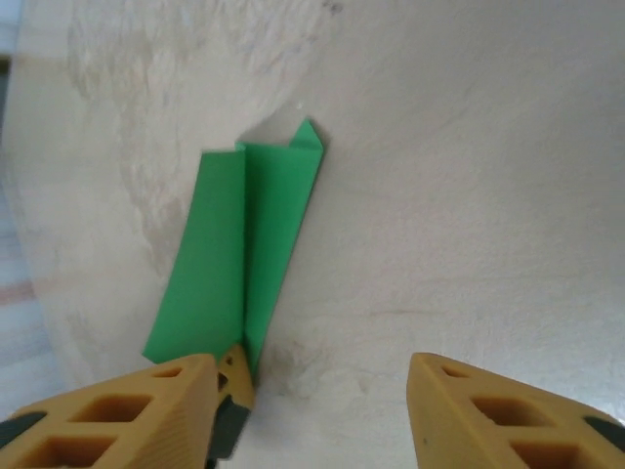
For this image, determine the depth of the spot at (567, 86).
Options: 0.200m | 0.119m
0.119m

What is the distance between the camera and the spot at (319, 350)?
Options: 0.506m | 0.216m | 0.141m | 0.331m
0.216m

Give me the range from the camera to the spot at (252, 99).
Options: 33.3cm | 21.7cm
21.7cm

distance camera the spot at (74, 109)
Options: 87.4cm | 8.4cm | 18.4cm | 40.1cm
40.1cm

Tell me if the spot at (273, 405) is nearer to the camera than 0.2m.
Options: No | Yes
No

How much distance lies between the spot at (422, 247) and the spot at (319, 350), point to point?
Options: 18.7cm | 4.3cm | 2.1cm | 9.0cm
9.0cm

